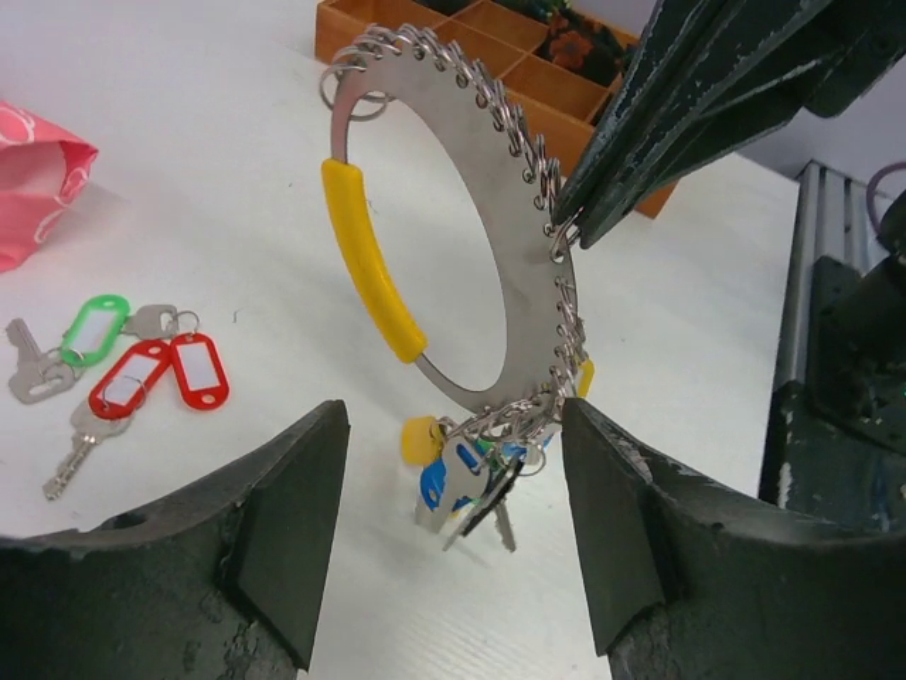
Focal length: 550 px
Looking at this shot, are the fingertips on the right side of the green tag at (89, 339)?
yes
If we want the gripper farther from the red tag at (203, 383), do we nudge it right or left?
right
